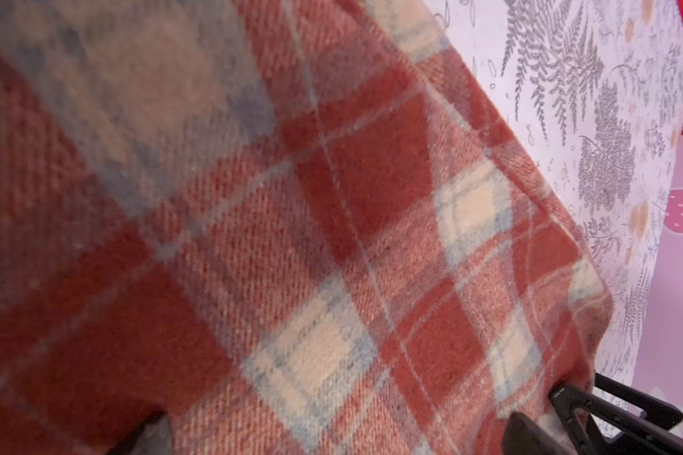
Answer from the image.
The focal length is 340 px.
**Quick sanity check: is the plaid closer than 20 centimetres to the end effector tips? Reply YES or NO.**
YES

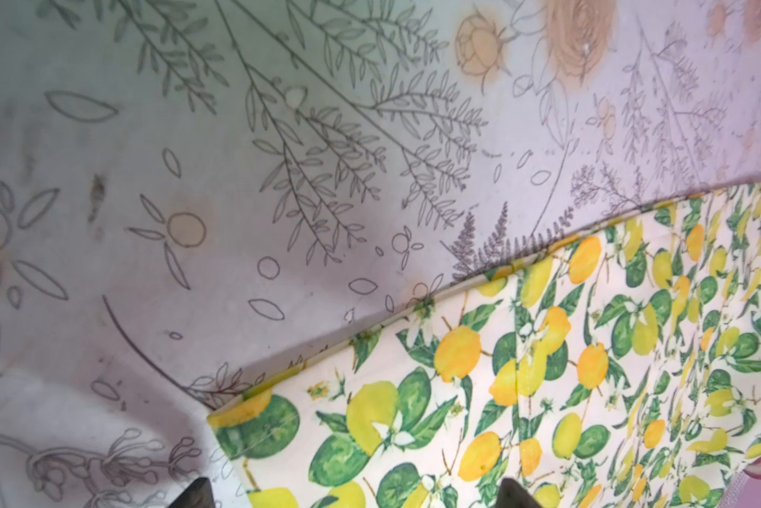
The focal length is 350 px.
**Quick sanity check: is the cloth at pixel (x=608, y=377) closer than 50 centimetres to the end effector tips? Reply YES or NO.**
YES

